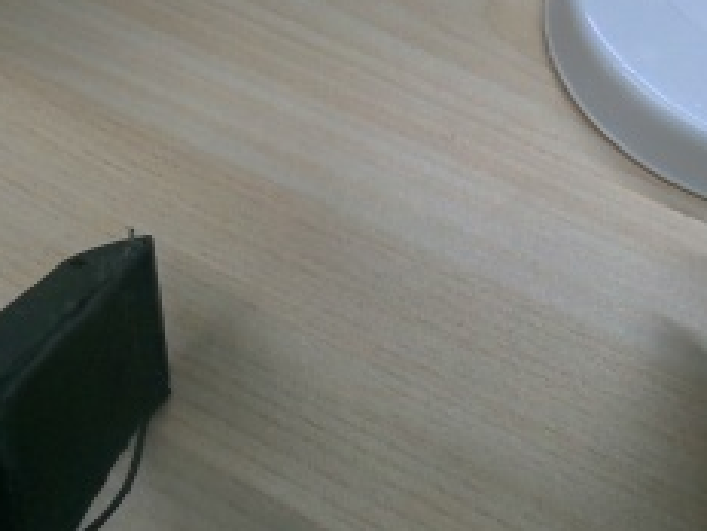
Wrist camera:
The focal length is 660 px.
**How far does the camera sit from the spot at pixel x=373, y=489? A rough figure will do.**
4 inches.

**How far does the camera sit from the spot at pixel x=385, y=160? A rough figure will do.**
5 inches.

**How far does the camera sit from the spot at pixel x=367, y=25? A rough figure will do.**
5 inches.

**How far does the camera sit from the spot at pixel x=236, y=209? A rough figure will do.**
5 inches.

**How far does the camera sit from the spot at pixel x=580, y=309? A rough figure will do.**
4 inches.

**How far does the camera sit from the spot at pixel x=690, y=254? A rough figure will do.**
4 inches.

